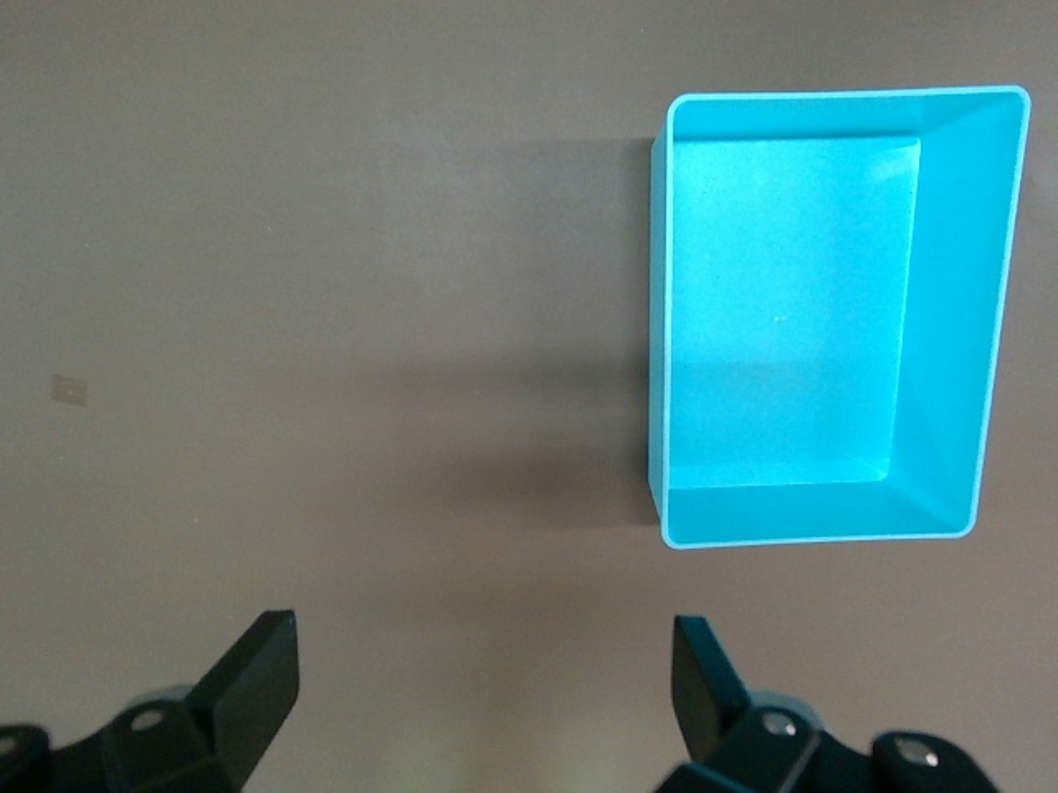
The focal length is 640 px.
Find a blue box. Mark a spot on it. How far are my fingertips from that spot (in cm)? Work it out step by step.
Where the fingertips would meet: pixel (491, 631), depth: about 16.4 cm
Blue box: pixel (954, 314), depth: about 48.3 cm
Ahead = object depth - fingertip depth = 48.3 - 16.4 = 31.9 cm
Right of the fingertips: about 33.2 cm
Down from the fingertips: about -12.4 cm
Total distance = sqrt(ahead^2 + right^2 + down^2) = sqrt(31.9^2 + 33.2^2 + (-12.4)^2) = 47.7 cm
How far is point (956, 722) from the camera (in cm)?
63.3
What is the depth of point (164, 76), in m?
0.496
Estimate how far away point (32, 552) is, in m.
0.578
